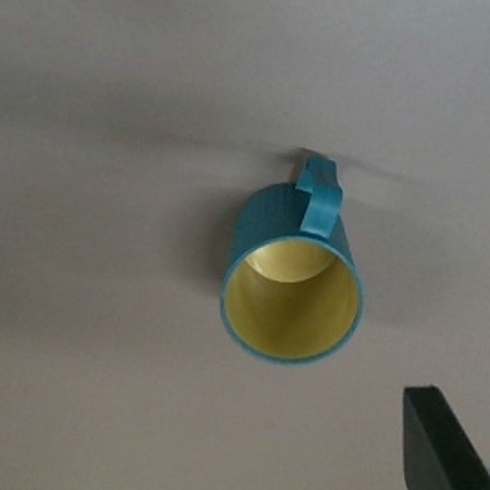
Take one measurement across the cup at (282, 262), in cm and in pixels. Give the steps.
Real size: about 11.5 cm
Opposite edges: (267, 187), (304, 361)
Apparent size = sqrt((304 - 267)^2 + (361 - 187)^2) = 178 px
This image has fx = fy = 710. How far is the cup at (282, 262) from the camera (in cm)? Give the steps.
Distance from the camera = focal length * real size / apparent size = 710 * 11.5 / 178 = 45.9 cm
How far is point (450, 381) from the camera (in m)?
0.518
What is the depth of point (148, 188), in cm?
48.9
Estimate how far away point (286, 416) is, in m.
0.535
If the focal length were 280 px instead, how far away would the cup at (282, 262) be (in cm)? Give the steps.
Distance from the camera = focal length * real size / apparent size = 280 * 11.5 / 178 = 18.1 cm
